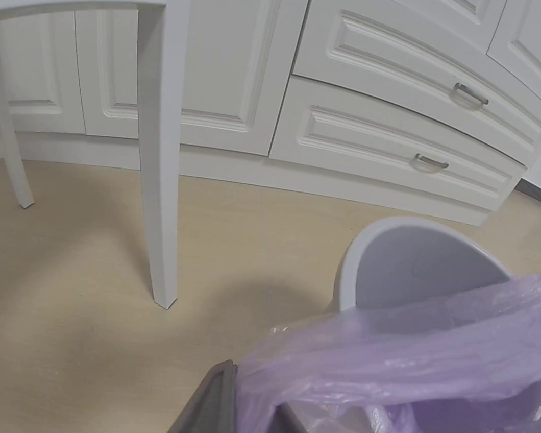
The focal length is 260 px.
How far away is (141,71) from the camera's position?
158 mm

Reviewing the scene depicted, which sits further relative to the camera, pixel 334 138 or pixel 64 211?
pixel 334 138

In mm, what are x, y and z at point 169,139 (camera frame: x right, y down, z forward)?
(-78, -62, 195)

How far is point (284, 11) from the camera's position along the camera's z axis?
38.5 cm

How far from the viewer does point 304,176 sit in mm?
623

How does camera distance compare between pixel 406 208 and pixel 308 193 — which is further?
pixel 406 208

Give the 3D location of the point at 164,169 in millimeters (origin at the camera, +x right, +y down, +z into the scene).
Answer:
(-87, -40, 207)

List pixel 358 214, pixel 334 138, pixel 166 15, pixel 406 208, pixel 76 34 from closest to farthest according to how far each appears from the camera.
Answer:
pixel 166 15 < pixel 76 34 < pixel 334 138 < pixel 358 214 < pixel 406 208

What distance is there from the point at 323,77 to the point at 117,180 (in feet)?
1.55

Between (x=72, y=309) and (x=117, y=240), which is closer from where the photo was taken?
(x=72, y=309)

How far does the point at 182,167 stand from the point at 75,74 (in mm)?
300

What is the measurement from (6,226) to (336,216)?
2.278 ft

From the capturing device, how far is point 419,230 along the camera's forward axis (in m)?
0.22

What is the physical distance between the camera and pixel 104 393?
0.23 metres

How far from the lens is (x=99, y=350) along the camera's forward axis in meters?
0.27

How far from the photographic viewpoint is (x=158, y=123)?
0.18 meters

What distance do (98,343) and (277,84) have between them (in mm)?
512

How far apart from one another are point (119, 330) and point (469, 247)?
413 millimetres

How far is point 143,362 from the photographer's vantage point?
275 mm

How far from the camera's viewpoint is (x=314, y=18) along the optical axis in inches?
15.48

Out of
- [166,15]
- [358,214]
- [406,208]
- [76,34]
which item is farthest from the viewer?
[406,208]

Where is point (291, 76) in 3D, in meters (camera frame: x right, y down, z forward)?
(0.044, -0.259, 0.462)

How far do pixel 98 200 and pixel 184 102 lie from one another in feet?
0.85
